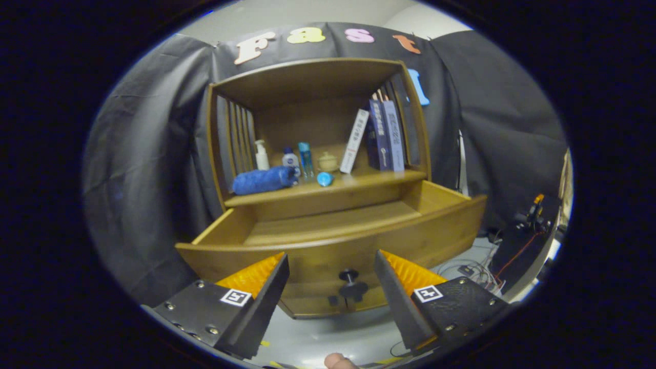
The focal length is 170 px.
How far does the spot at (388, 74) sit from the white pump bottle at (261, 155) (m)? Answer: 0.555 m
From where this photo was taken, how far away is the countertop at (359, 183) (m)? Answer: 0.396 m
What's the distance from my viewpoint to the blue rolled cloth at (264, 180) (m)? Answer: 0.408 m
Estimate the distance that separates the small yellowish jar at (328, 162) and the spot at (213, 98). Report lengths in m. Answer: 0.462 m
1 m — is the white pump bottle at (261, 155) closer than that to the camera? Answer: Yes
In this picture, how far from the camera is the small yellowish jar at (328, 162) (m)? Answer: 0.593 m
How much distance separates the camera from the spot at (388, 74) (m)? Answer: 0.392 m
